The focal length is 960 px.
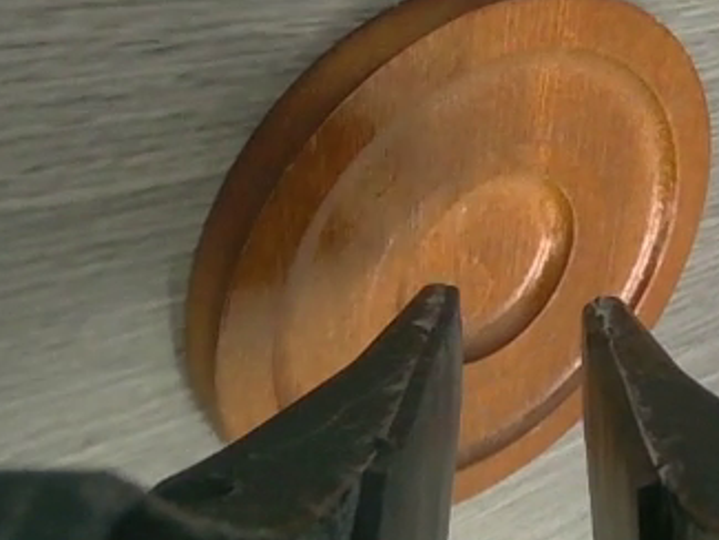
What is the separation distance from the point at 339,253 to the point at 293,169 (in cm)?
1.8

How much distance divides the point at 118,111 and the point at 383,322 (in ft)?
0.191

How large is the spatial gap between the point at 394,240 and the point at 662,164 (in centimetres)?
6.4

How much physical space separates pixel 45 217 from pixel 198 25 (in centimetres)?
3.2

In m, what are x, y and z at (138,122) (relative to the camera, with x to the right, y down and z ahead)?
(-0.029, -0.020, 0.135)

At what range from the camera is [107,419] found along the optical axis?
6.24 inches

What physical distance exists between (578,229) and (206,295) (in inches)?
2.90

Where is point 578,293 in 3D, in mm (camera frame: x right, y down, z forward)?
(45, 5, 194)

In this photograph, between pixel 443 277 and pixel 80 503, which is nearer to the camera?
pixel 80 503

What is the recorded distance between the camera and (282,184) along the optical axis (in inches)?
5.63

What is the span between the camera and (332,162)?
0.478 feet

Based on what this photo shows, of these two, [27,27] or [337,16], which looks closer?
[27,27]

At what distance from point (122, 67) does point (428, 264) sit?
6.3cm

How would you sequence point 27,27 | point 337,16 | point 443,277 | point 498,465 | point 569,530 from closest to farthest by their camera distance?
point 27,27, point 337,16, point 443,277, point 498,465, point 569,530

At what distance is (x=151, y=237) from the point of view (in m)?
0.145

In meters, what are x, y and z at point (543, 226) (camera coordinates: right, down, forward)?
(0.035, -0.008, 0.179)

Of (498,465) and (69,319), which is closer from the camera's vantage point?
(69,319)

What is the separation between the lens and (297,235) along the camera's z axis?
5.85 inches

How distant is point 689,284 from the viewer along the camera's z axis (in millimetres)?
234

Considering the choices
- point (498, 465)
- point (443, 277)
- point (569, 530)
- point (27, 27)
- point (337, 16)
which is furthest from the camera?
point (569, 530)

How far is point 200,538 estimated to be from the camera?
0.146 ft

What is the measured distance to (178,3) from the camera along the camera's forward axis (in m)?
0.129

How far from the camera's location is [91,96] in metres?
0.130
